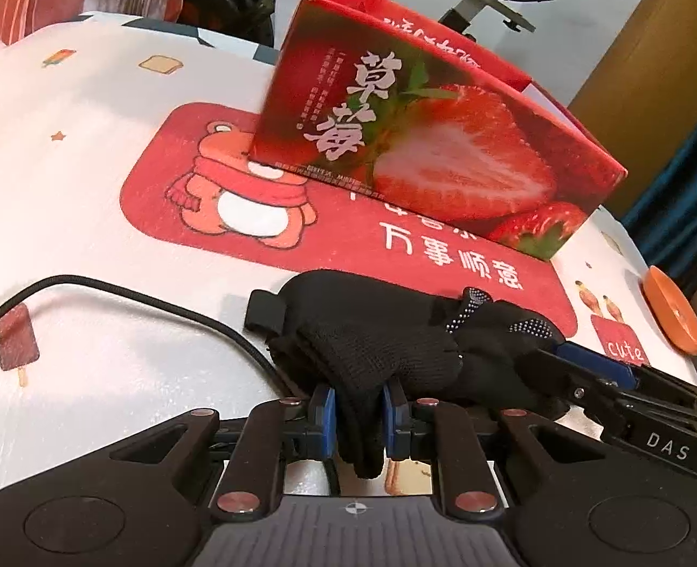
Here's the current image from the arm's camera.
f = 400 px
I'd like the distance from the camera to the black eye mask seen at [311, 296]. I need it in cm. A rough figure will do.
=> Around 21 cm.
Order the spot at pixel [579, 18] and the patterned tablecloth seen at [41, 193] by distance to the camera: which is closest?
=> The patterned tablecloth seen at [41, 193], by the look of it.
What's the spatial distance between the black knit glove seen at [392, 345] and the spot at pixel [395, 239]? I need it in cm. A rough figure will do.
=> That's roughly 15 cm.
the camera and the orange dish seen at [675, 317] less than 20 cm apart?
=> No.
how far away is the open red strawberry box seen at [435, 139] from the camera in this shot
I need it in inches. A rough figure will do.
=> Close to 11 in.
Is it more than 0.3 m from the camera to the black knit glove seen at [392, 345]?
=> No.
